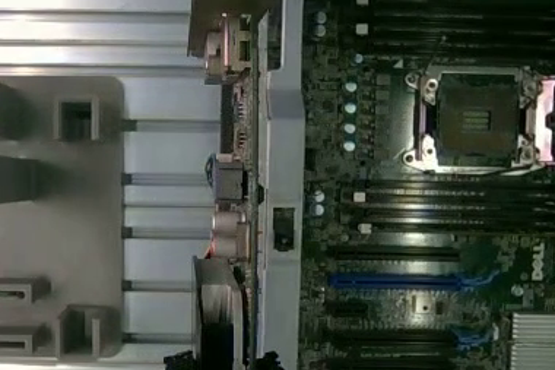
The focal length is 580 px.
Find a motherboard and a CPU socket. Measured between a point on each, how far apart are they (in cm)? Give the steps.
Motherboard: at (485, 220), depth ≈ 40.7 cm
CPU socket: at (476, 113), depth ≈ 40.3 cm
Difference across the image ≈ 7.6 cm
Depth difference = 40.7 - 40.3 = 0.4 cm
Distance = √(difference across the image² + depth difference²) = √(7.6² + 0.4²) = 7.6 cm
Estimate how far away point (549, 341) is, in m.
0.41
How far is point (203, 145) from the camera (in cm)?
42.8
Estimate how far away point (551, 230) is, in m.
0.41
